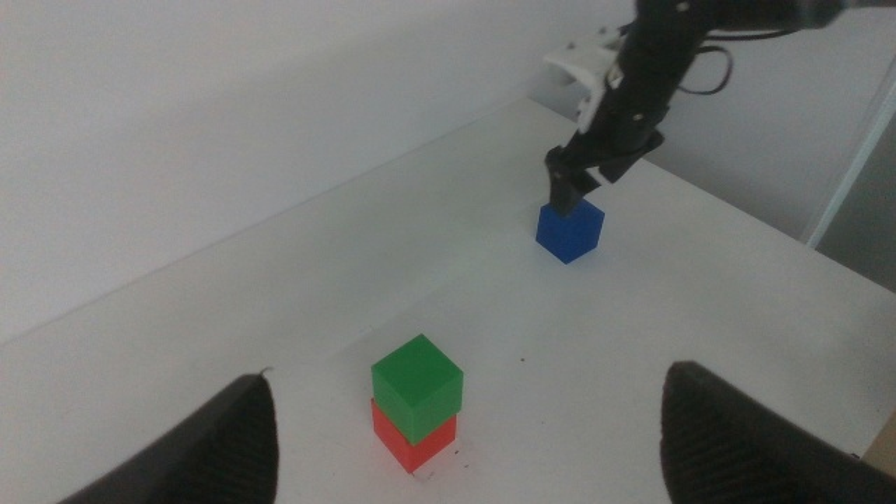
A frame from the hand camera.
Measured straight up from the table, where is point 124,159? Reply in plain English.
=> Measured up from the table, point 124,159 is at 0.138 m.
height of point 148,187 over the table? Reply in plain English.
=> Measured up from the table, point 148,187 is at 0.099 m.
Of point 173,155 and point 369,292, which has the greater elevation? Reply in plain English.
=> The one that's higher is point 173,155.
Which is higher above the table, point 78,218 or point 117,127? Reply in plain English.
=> Of point 78,218 and point 117,127, point 117,127 is higher.
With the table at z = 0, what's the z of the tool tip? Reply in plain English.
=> The tool tip's height over the table is 0.394 m.
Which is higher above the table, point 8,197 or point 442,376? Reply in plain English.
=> Of point 8,197 and point 442,376, point 8,197 is higher.
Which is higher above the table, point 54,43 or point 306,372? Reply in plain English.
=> Of point 54,43 and point 306,372, point 54,43 is higher.
